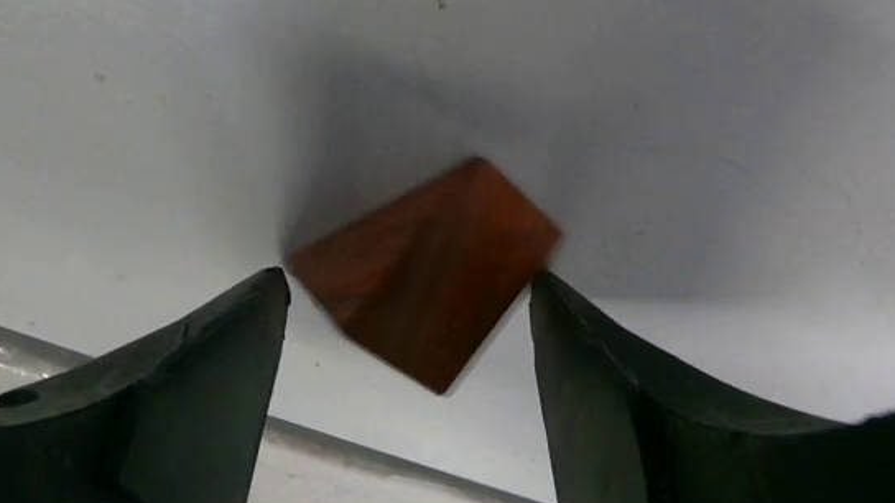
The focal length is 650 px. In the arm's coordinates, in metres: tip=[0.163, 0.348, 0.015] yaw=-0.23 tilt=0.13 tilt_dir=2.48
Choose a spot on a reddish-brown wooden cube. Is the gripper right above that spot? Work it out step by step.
Reddish-brown wooden cube: at (425, 270)
Where the gripper would land: (407, 277)
Offset right in the image ~ 0.006 m
Offset up in the image ~ 0.022 m
Image right, in the arm's axes = (cos(yaw), sin(yaw)) = (cos(-0.23), sin(-0.23)) = (0.974, -0.228)
Image up, in the arm's axes = (-sin(yaw), cos(yaw)) = (0.228, 0.974)
Move = offset right * image right + offset up * image up = 0.006 * (0.974, -0.228) + 0.022 * (0.228, 0.974) = (0.011, 0.020) m
Goal = tip + move = (0.163, 0.348) + (0.011, 0.020) = (0.174, 0.368) m
Length of the move = sqrt(0.011**2 + 0.020**2) = 0.023 m
Lined up (within 0.02 m)? 0.023 >= 0.02, so no
